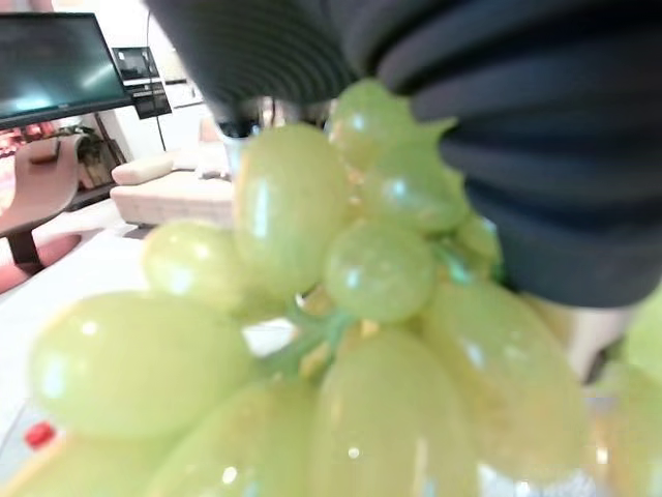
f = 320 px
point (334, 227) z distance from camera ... 2.4 inches
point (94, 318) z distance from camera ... 2.1 inches
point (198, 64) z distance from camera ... 2.4 inches
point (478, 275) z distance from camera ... 2.5 inches
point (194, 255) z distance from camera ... 2.4 inches
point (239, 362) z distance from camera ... 2.4 inches
